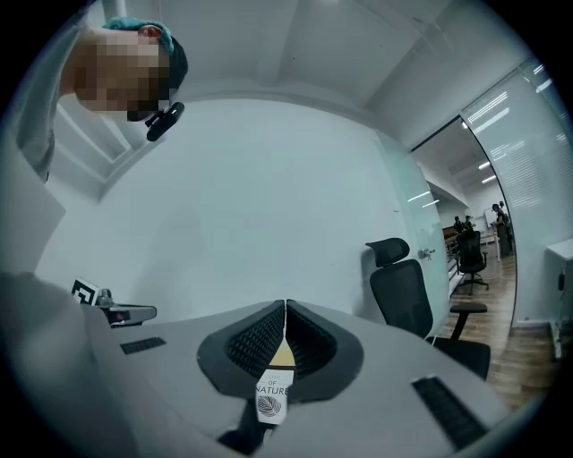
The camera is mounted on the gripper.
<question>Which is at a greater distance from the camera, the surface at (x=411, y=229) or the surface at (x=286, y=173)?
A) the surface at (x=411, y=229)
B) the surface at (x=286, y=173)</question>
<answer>A</answer>
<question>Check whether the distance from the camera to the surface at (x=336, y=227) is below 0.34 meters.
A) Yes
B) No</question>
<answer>B</answer>
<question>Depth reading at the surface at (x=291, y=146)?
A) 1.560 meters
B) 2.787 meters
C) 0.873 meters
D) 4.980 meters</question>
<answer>C</answer>
